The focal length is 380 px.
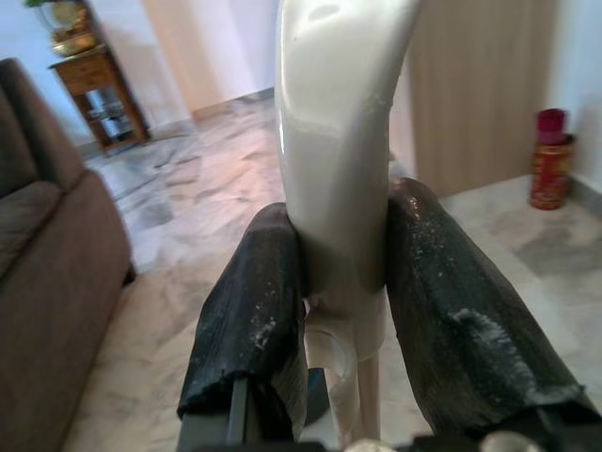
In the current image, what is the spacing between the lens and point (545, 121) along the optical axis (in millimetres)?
1064

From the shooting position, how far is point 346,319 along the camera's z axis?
0.090 metres

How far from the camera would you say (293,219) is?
0.078 m

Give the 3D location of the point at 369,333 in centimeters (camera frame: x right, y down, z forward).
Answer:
(1.7, 2.8, 9.6)

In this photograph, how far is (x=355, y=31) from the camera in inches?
2.45

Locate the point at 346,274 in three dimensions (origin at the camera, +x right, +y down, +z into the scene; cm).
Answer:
(0.9, 1.1, 8.1)

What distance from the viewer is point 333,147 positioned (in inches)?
2.63

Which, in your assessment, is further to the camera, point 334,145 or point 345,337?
point 345,337

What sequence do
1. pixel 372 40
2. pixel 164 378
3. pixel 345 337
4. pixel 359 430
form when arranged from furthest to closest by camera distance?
pixel 164 378
pixel 359 430
pixel 345 337
pixel 372 40

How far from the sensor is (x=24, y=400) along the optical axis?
82.7 centimetres

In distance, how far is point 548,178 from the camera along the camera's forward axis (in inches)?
44.56

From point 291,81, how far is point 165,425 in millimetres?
1072

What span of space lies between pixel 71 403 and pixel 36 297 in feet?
0.914

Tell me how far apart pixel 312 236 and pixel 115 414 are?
115.6 cm

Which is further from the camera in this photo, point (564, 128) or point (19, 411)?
point (564, 128)

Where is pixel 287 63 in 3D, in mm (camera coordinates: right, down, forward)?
(-3, -28, 68)

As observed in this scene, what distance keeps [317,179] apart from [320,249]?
0.015 m

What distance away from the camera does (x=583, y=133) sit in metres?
1.093

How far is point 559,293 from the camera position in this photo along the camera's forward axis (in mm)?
953

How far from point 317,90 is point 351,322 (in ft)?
0.174

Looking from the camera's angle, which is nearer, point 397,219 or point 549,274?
point 397,219

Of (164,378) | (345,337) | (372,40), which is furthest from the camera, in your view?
(164,378)
